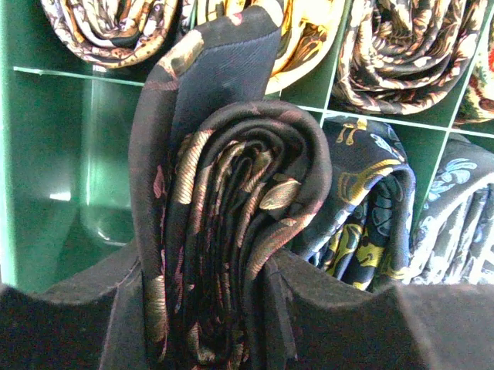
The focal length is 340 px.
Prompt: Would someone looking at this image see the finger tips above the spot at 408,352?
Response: Yes.

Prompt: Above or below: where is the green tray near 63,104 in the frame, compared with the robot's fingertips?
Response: Above.

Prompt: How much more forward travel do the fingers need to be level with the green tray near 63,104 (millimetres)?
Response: 52 millimetres.

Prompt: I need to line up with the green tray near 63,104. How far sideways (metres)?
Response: 0.070 metres to the left.

